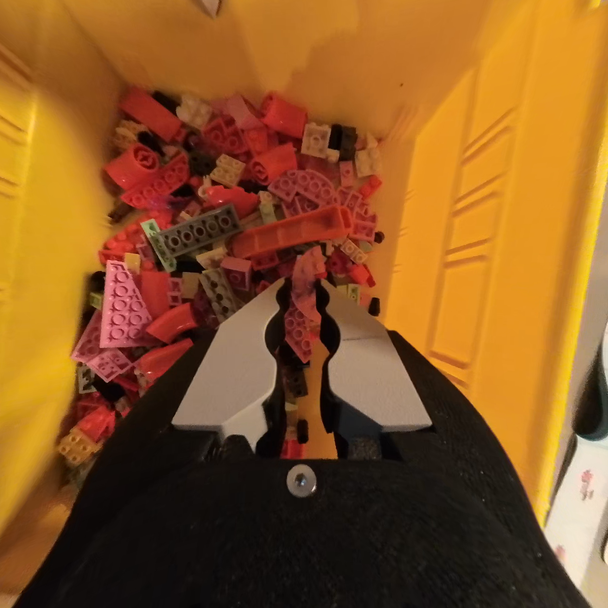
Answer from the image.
1. What is the depth value of pixel 350,186 (inches)? Leave out the unit.
6.8
2. In three-dimensional space, how far apart are pixel 140,302 and pixel 454,182 (inches)? Leave out the unit.
7.5
3. From where this photo was taken, how far away is pixel 490,256 (inches)? Leave out the unit.
3.9
4. depth check: pixel 402,356 beyond pixel 140,302? True or false?
False.
5. depth from camera for pixel 62,418
Give it in inches. Leave out the unit.
6.1
6. Is pixel 454,182 nearer to the point the photo was taken from than pixel 98,464? True or false?
False.
7. Judging from the image, how far is pixel 402,356 from pixel 350,186 (inches)? Leave out the unit.
5.1
